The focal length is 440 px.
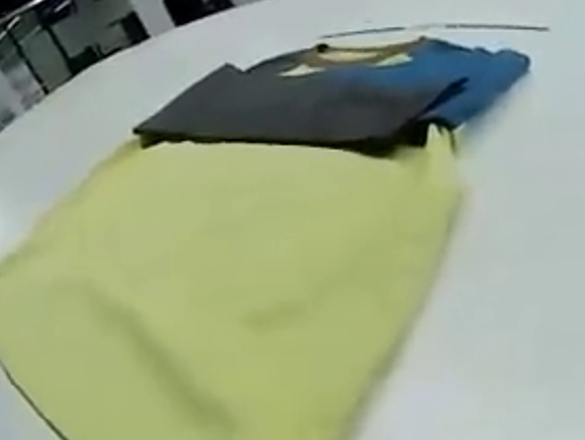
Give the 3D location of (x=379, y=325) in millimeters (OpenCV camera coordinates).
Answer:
(31, 36, 153)

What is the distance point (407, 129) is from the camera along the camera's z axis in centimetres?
25.0

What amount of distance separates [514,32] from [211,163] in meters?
0.329

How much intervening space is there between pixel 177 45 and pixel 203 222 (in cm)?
81.6

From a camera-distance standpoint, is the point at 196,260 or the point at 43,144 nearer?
the point at 196,260

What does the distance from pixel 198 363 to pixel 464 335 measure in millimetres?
99

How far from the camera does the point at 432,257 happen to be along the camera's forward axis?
17.5 centimetres

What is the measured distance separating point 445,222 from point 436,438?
99 mm

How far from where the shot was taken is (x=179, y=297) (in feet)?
0.663

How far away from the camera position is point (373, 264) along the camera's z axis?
178mm

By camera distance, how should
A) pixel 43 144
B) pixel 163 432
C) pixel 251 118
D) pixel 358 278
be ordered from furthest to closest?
pixel 43 144, pixel 251 118, pixel 358 278, pixel 163 432

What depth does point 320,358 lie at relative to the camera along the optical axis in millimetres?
148

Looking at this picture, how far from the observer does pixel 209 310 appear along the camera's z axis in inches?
7.34

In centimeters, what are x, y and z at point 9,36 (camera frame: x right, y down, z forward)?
(-334.5, -252.0, 443.1)

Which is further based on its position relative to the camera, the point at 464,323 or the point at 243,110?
the point at 243,110

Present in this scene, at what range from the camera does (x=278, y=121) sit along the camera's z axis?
320 mm

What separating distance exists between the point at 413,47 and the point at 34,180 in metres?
0.505

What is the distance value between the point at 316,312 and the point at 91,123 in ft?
2.067

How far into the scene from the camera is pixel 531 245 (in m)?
0.162

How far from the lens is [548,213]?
0.171m

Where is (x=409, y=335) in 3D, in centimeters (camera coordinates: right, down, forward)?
(4.2, 3.9, 14.9)

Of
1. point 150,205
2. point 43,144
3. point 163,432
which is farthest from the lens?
point 43,144
